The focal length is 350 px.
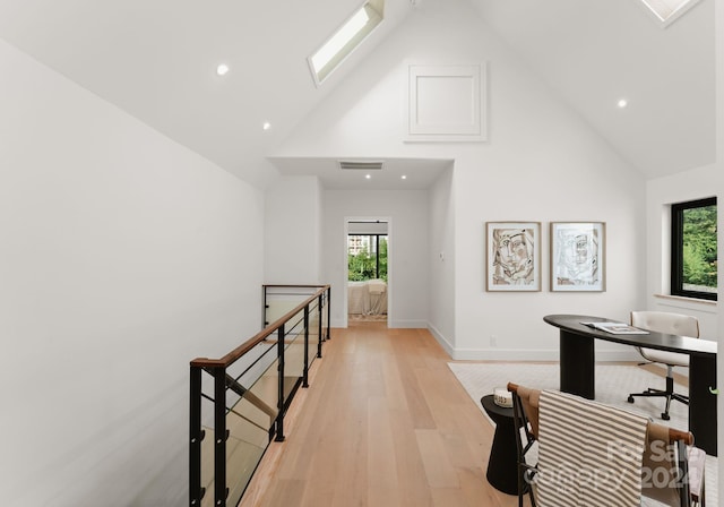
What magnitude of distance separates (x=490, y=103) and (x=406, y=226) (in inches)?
105

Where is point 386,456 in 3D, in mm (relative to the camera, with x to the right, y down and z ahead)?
(170, 1422, 2428)

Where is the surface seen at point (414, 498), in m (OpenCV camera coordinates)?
(0.31, 1.42, 2.02)

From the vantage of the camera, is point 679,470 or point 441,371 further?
point 441,371

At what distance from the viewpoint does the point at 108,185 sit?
2279 millimetres

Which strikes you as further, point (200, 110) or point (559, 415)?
point (200, 110)

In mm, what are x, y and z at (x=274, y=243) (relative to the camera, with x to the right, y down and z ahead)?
(-1413, -155, 5590)

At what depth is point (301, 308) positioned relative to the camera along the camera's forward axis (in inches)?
124

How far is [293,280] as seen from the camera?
5562mm

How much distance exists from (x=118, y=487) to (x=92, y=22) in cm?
282

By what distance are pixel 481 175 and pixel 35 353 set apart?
4704mm

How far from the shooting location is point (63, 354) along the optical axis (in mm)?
1926

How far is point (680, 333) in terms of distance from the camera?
337 cm

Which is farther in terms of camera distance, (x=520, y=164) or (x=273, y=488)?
(x=520, y=164)

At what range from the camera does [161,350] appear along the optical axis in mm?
2840

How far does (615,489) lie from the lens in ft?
3.94

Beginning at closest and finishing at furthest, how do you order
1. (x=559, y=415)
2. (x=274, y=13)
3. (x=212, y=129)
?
(x=559, y=415), (x=274, y=13), (x=212, y=129)

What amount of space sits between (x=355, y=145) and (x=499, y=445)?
12.5 ft

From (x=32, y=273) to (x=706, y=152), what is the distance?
5855 mm

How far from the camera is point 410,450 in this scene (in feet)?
8.18

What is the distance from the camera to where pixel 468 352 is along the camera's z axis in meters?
4.68

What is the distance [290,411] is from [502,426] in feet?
6.04

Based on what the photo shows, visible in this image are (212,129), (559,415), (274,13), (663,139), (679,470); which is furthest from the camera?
(663,139)
